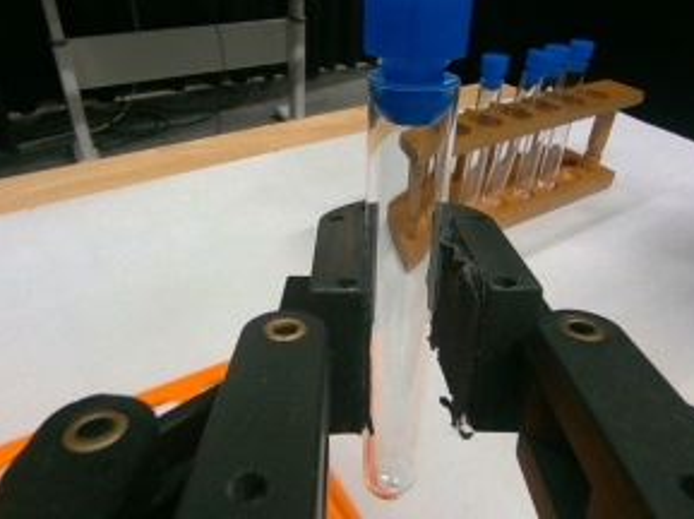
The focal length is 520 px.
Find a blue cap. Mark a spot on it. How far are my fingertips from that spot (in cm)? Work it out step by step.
Where the fingertips would meet: at (397, 266), depth ≈ 11.4 cm
Blue cap: at (419, 8), depth ≈ 5.6 cm
Ahead = object depth − fingertip depth = 5.6 − 11.4 = -5.8 cm
Right of the fingertips ≈ -0.2 cm
Down from the fingertips ≈ -3.2 cm
Distance = √(ahead² + right² + down²) = √((-5.8)² + (-0.2)² + (-3.2)²) = 6.6 cm
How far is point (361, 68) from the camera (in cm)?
264.4
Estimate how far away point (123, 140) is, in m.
1.846
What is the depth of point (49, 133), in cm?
187.8
